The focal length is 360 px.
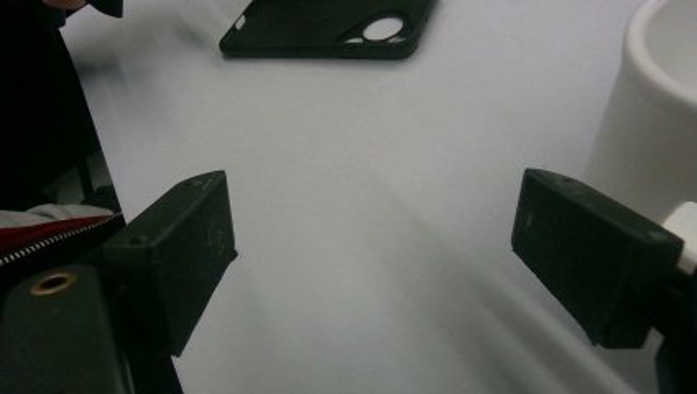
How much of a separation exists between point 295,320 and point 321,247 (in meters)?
0.036

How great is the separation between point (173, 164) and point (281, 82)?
0.093 metres

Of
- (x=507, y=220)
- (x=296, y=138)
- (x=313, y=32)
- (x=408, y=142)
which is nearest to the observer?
(x=507, y=220)

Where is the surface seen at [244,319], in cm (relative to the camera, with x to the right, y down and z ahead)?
(-4.7, 5.6, 16.3)

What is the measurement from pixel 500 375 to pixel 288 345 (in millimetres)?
83

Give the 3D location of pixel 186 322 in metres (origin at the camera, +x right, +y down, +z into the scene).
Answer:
(-0.034, 0.026, 0.075)

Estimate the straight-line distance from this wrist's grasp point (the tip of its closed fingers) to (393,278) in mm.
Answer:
49

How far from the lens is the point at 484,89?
0.637 feet

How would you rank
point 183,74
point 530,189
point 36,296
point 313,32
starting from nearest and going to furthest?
point 36,296
point 530,189
point 313,32
point 183,74

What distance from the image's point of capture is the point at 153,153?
0.825 ft

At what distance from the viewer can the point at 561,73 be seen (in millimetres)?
184

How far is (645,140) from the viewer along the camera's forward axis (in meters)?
0.078

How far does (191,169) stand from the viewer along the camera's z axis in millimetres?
230

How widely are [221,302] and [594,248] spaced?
0.503 ft

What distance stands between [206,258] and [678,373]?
0.313 feet

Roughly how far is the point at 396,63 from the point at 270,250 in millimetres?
141

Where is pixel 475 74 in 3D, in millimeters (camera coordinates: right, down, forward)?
(73, -70, 201)

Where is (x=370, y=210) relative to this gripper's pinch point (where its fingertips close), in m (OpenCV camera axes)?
(0.002, -0.002, 0.062)

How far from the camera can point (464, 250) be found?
0.492 ft

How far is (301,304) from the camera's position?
0.520ft

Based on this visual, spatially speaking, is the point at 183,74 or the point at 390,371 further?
the point at 183,74

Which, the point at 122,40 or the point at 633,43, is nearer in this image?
the point at 633,43

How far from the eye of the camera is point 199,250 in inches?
3.20

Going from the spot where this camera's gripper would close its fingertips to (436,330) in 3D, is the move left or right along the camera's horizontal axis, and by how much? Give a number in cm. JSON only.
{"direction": "right", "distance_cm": 2.5}

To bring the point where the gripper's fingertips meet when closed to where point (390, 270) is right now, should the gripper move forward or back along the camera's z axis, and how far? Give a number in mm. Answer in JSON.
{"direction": "forward", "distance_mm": 43}

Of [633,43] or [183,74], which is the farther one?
[183,74]

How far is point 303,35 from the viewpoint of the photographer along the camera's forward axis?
27.1 cm
